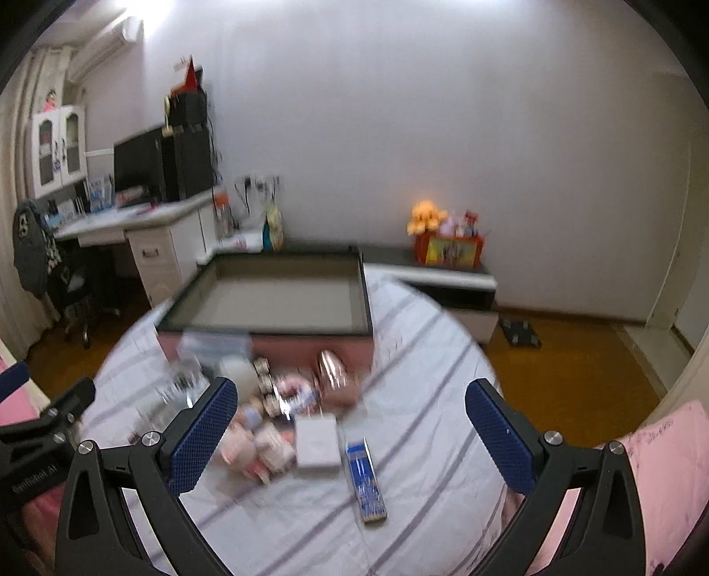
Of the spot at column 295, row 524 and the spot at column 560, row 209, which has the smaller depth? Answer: The spot at column 295, row 524 is nearer.
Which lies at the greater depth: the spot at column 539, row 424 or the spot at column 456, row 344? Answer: It's the spot at column 539, row 424.
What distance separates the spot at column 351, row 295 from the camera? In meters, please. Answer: About 0.462 meters.
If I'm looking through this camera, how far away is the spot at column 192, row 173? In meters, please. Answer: The depth is 1.095 meters.
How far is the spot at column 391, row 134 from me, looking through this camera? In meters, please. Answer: Depth: 1.172 meters.
